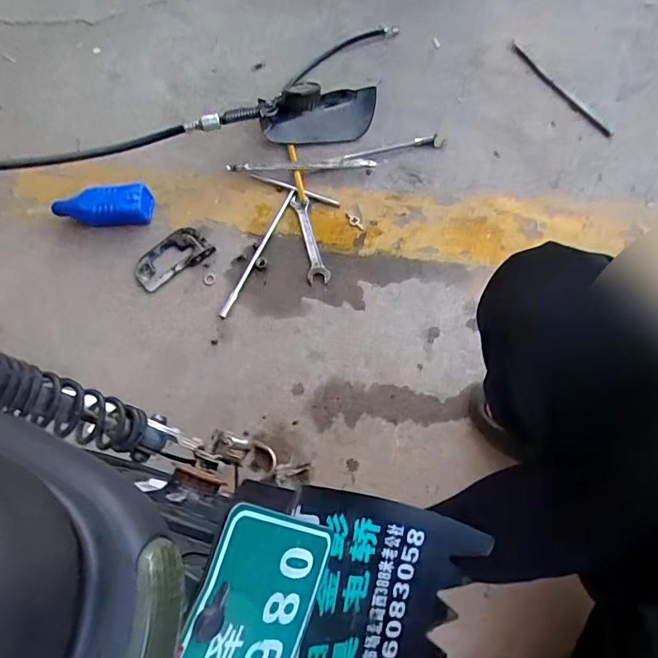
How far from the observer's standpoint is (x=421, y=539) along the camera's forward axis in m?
0.435

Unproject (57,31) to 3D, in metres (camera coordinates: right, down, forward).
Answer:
(-0.622, -0.680, 1.071)

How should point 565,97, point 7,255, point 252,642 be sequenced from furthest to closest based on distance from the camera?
point 565,97 > point 7,255 > point 252,642

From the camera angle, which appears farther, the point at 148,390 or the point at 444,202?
the point at 444,202

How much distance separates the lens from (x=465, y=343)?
0.775 m

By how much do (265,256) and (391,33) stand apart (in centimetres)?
59.2

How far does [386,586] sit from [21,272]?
0.810 meters

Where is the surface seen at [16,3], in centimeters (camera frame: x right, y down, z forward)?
(-81.7, -85.1, 122.3)

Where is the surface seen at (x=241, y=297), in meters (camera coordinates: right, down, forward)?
(-0.157, -0.057, 0.838)

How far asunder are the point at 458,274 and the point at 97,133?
83.5 cm

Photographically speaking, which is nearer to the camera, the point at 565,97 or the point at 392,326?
the point at 392,326

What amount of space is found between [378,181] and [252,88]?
348 millimetres

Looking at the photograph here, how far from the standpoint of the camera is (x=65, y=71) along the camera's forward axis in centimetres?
101.5

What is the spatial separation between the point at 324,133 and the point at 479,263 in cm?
40.0

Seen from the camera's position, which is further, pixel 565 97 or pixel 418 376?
pixel 565 97

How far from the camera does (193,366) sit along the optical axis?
800 millimetres

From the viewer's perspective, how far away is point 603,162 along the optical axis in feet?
2.909

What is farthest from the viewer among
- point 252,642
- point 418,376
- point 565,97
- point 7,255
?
point 565,97

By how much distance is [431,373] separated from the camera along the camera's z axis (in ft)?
2.502

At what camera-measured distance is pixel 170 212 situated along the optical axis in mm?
906

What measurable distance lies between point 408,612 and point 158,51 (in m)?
1.137

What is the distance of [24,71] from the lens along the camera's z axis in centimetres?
104.8

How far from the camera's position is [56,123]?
1017 millimetres
